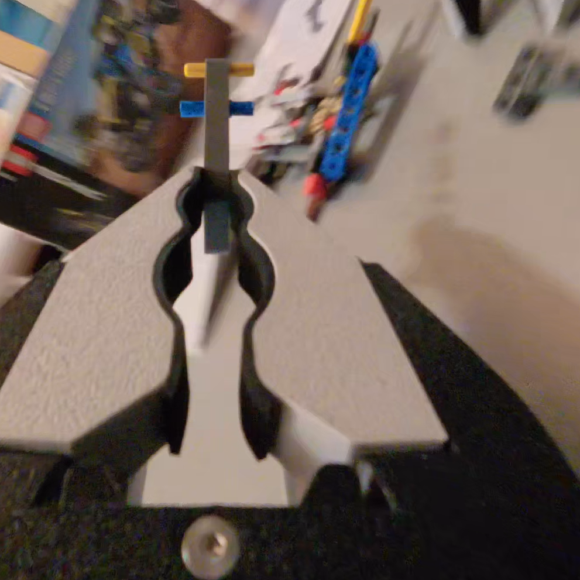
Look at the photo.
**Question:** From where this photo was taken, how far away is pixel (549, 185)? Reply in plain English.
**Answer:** Pixel (549, 185) appears at a camera distance of 13.7 cm.

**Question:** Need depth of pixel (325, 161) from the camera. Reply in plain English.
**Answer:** The distance from the camera to pixel (325, 161) is 19.1 cm.

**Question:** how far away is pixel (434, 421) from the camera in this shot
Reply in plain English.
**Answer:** Pixel (434, 421) lies at roughly 7.5 cm from the camera.

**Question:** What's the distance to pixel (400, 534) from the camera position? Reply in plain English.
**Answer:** The depth of pixel (400, 534) is 5.8 cm.

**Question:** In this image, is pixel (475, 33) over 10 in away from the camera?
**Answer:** nope

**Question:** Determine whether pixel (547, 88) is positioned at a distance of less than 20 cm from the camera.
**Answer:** yep

